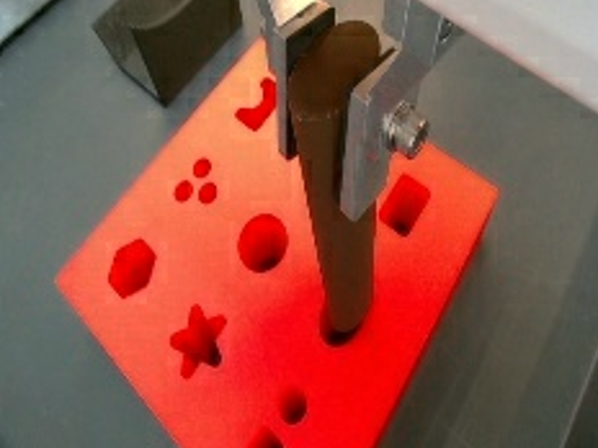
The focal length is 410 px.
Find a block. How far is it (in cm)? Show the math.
Pixel: (135, 325)
Edges: (112, 211), (403, 387)
Apparent size = sqrt((403 - 112)**2 + (387 - 211)**2) = 340 px
True size ~ 23.0 cm
Depth = focal length * true size / apparent size = 410 * 23.0 / 340 = 27.7 cm
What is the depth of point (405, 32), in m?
0.099
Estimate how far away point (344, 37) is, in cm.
13.3
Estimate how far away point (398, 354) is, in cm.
24.4
